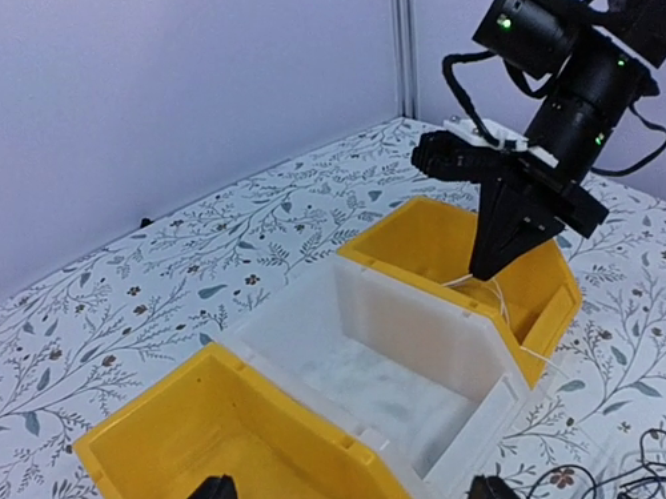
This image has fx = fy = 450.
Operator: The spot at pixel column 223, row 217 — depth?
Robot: 599 mm
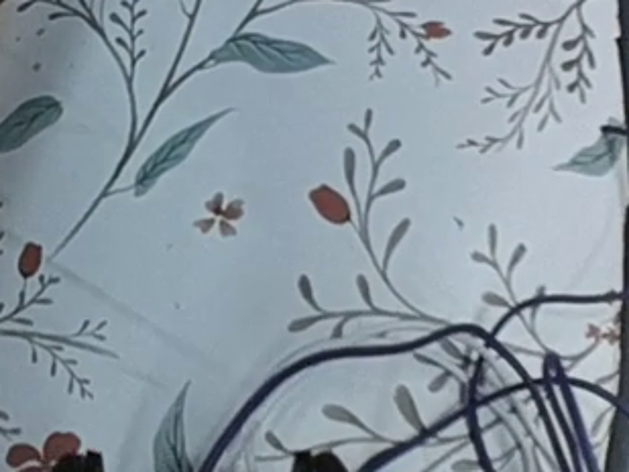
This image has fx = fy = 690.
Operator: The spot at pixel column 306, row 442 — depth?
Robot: 144 mm
